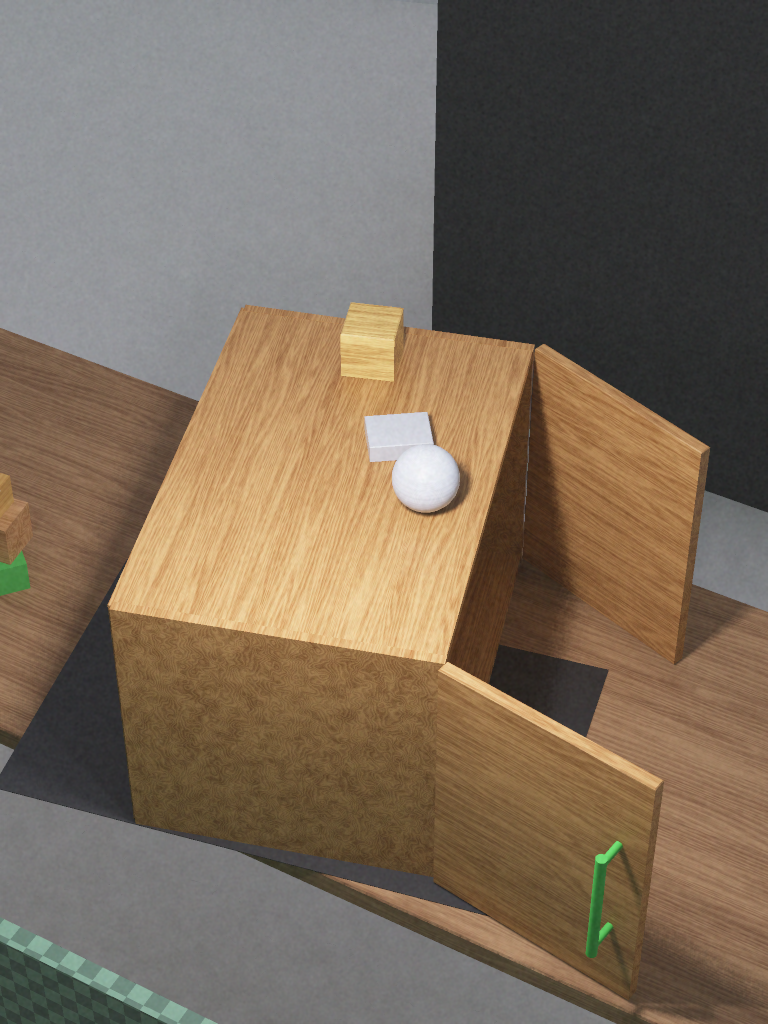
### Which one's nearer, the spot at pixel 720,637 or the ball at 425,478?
The nearer one is the ball at 425,478.

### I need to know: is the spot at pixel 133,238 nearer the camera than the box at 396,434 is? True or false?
False.

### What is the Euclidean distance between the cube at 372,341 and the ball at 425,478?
It comes to 0.22 m.

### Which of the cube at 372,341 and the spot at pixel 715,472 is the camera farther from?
The more distant is the spot at pixel 715,472.

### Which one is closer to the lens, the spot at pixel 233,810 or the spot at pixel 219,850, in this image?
That would be the spot at pixel 233,810.

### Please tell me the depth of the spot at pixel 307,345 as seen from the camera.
Looks like 2.33 m.

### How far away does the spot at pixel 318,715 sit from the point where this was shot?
That's 2.07 m.

